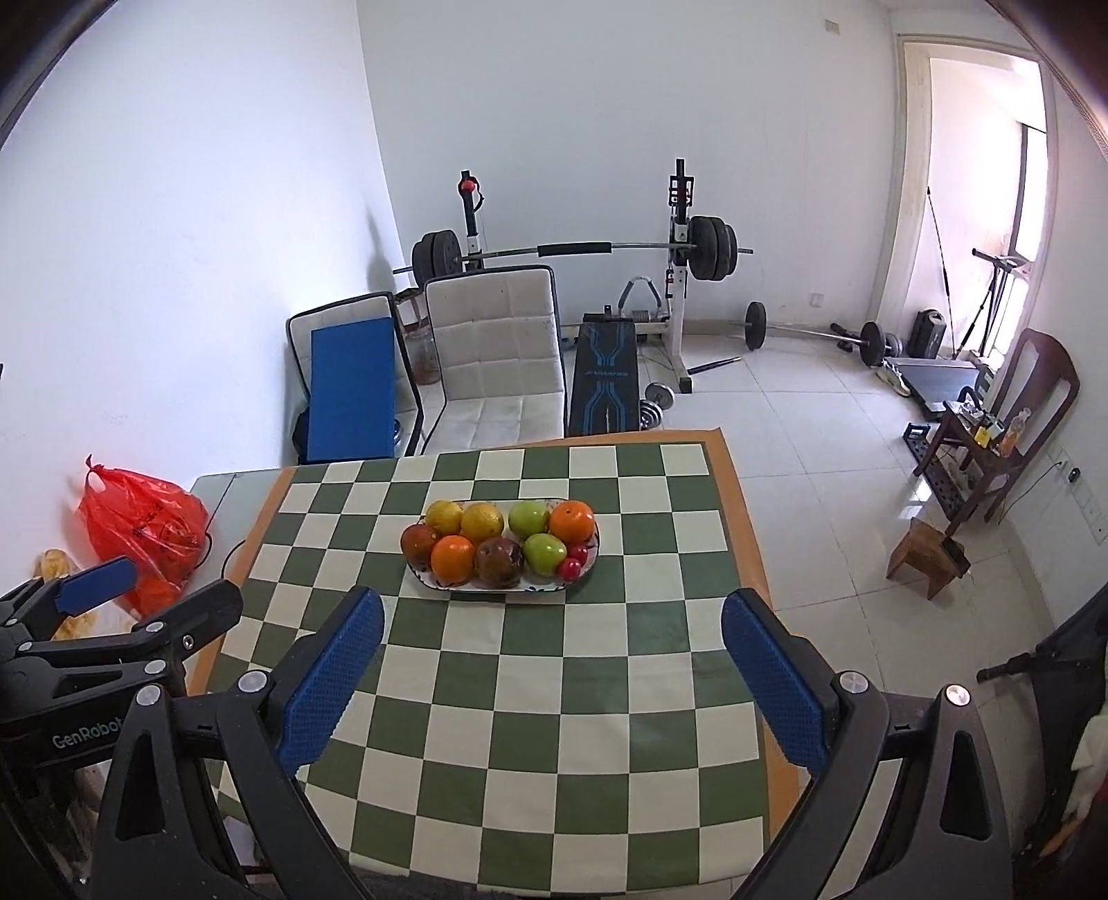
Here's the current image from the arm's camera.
the bright orange at (571, 520) depth from viewpoint = 56cm.
camera-to-plate distance = 55cm.
the bright orange at (571, 520) breadth = 6cm.
